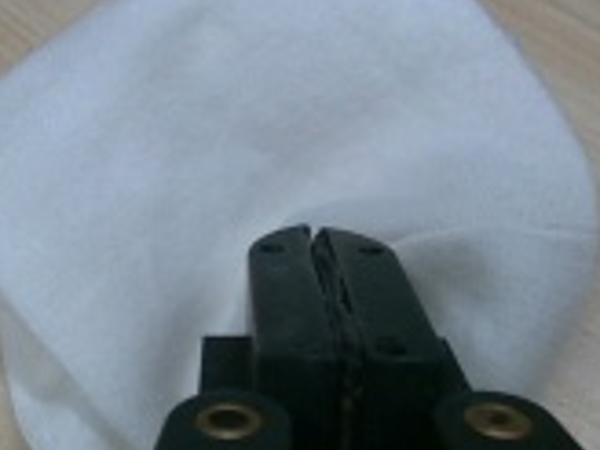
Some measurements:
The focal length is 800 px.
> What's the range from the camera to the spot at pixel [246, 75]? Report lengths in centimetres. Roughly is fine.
10 centimeters, roughly.
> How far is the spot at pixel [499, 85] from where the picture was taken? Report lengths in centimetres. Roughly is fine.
Around 10 centimeters.
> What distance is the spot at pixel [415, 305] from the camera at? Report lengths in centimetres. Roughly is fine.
It's 8 centimeters away.
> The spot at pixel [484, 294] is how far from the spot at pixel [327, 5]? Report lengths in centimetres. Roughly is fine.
The distance is about 4 centimeters.
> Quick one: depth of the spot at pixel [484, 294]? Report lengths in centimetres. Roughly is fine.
About 9 centimeters.
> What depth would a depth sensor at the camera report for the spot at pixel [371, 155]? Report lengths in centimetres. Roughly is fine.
That's 10 centimeters.
